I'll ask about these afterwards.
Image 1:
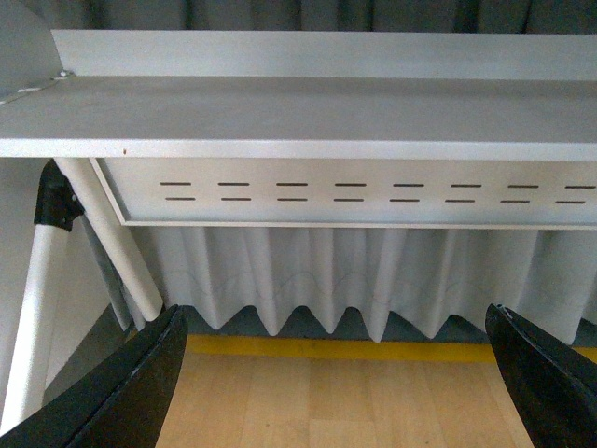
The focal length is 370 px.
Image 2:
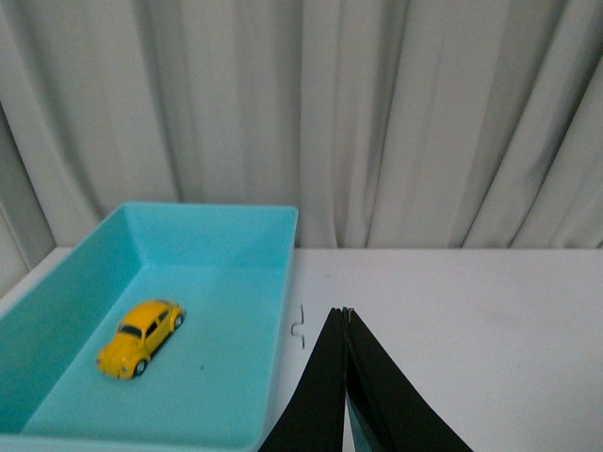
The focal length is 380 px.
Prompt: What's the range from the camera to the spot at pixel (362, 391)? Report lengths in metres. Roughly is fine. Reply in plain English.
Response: It's roughly 0.07 metres from the lens.

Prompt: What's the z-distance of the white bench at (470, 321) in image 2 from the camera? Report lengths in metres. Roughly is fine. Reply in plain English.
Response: 0.47 metres or so.

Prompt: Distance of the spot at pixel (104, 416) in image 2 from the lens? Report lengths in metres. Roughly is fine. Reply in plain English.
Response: 0.35 metres, roughly.

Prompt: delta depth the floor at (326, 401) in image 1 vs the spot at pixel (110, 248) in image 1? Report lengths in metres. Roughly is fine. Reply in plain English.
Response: The floor at (326, 401) in image 1 is 0.12 metres farther back.

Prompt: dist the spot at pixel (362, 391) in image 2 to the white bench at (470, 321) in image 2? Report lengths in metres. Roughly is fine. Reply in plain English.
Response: Looks like 0.45 metres.

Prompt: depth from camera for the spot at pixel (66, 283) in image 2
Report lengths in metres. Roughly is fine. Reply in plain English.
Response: I'd say 0.40 metres.

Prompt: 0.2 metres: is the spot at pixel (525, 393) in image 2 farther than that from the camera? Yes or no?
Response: Yes

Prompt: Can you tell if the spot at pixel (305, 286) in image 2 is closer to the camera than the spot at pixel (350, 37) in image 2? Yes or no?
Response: No

